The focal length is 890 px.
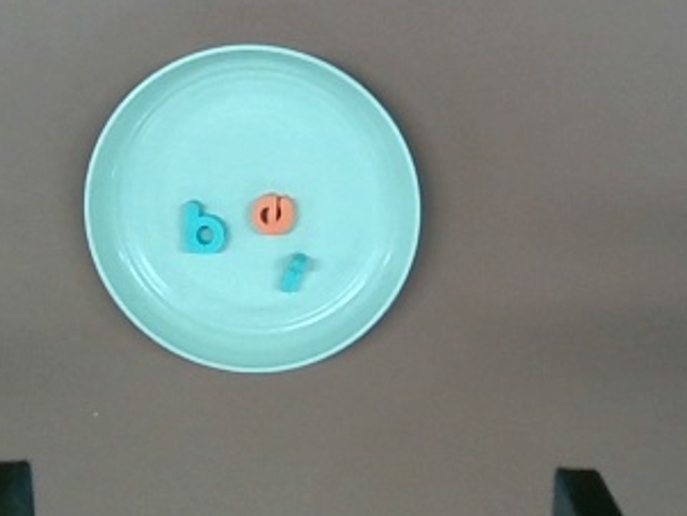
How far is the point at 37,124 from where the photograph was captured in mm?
538

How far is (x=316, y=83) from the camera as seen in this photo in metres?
0.511

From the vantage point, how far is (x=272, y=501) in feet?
1.966

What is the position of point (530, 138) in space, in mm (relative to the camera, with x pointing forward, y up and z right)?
(529, 73, 113)

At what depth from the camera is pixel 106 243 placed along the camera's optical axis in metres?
0.537

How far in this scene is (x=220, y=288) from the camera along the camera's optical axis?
0.555 meters

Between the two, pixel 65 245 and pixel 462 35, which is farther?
pixel 65 245

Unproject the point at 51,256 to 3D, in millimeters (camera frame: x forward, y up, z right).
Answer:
(560, 2, -183)

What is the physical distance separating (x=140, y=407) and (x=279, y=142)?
198 mm

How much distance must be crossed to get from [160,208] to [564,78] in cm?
25.6

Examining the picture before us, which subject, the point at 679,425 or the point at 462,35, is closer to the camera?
the point at 462,35

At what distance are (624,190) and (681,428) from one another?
0.530ft

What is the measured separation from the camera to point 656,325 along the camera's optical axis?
1.829ft

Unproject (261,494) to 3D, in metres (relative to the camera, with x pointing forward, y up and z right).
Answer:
(0.598, -0.153, -0.054)

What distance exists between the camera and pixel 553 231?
0.543m

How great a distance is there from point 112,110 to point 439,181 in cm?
20.3

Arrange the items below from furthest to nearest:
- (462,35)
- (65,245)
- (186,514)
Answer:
(186,514), (65,245), (462,35)

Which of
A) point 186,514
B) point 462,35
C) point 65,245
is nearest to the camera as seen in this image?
point 462,35

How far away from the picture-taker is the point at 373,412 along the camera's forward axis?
579 millimetres

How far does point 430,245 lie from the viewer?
1.799ft

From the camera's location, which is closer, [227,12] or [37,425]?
[227,12]

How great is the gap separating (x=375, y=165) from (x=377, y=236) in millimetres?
44

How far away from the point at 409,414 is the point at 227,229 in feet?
0.548
